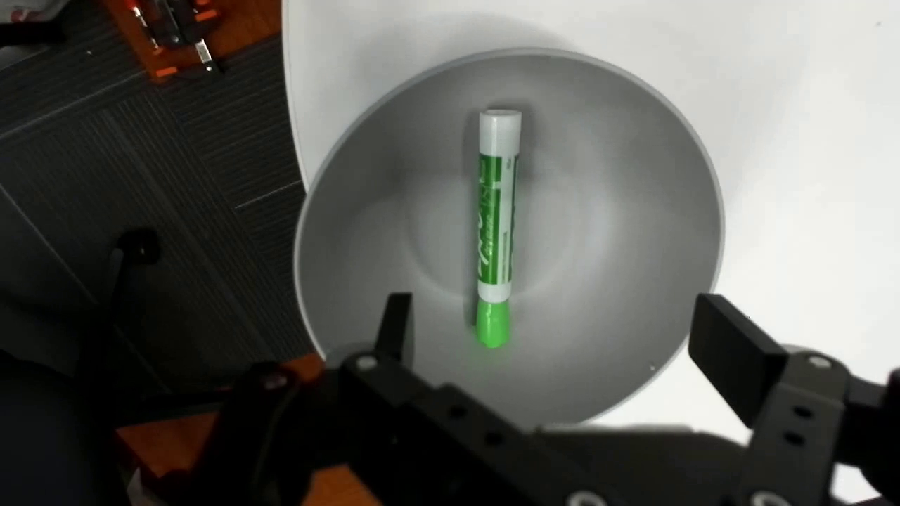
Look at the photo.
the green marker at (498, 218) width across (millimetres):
16
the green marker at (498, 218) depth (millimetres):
239
